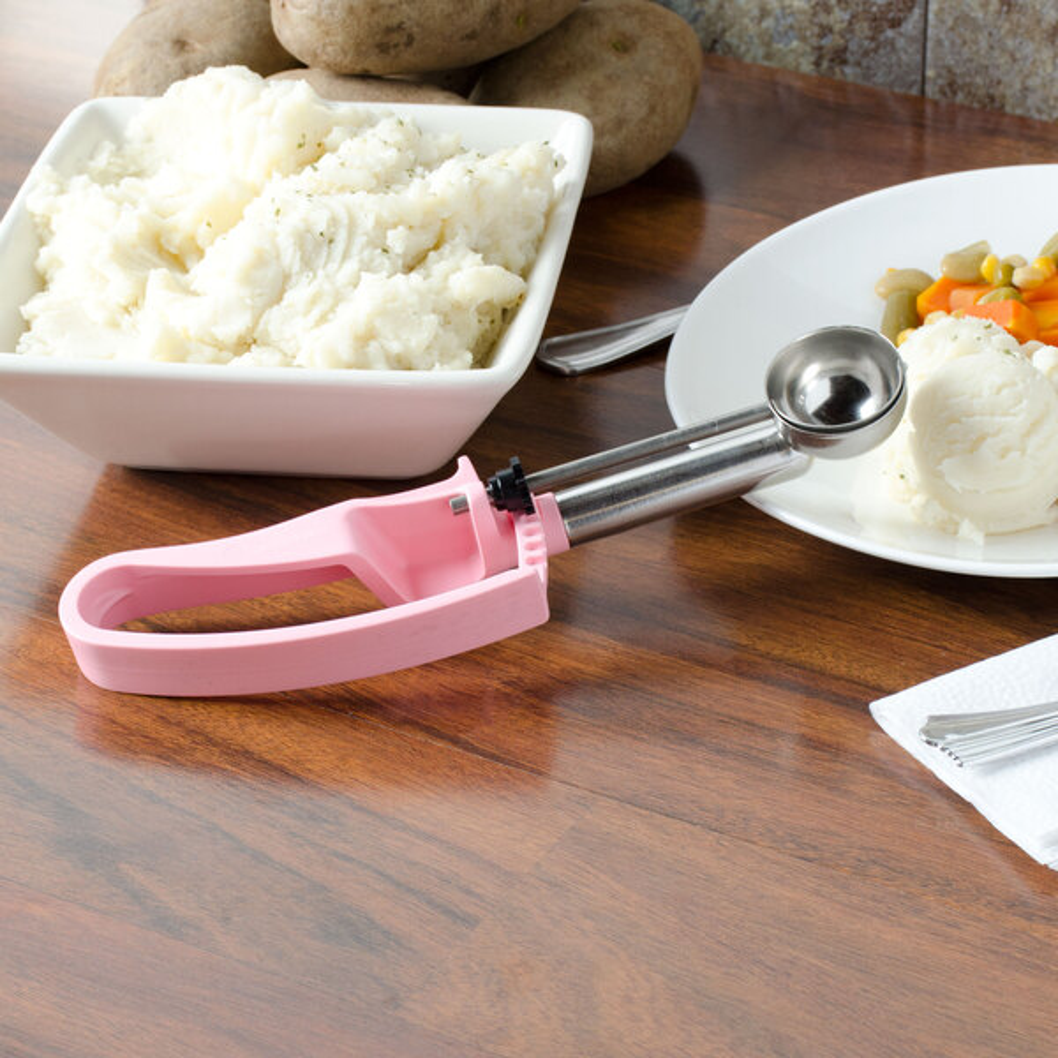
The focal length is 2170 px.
(1) narrower than 80mm, the pink squeeze handle disher at pixel (461, 540)?
A) No
B) Yes
Solution: B) Yes
(2) Planning a pinch grasp on the metal shaft of disher at pixel (678, 482): how wide is it? (in millimeters) Roughly is fine.
Solution: 14mm
(3) What's the span of the mashed potato in bowl at pixel (283, 237) along its longest direction?
A) 206mm
B) 312mm
C) 136mm
Solution: C) 136mm
(4) Estimate the physical length of the metal shaft of disher at pixel (678, 482) from the picture.
A) 34mm
B) 63mm
C) 210mm
D) 115mm
Solution: B) 63mm
(5) Looking at this picture, how long is the pink squeeze handle disher at pixel (461, 540)?
A) 214mm
B) 368mm
C) 631mm
D) 125mm
Solution: A) 214mm
(6) Please tell me the depth of the pink squeeze handle disher at pixel (461, 540) as seen from the camera.
A) 555mm
B) 1093mm
C) 282mm
Solution: A) 555mm
(7) Could you check which is nearer to the camera, the metal shaft of disher at pixel (678, 482) or the raw potato at pixel (369, 89)?
A) the metal shaft of disher
B) the raw potato
Solution: A) the metal shaft of disher
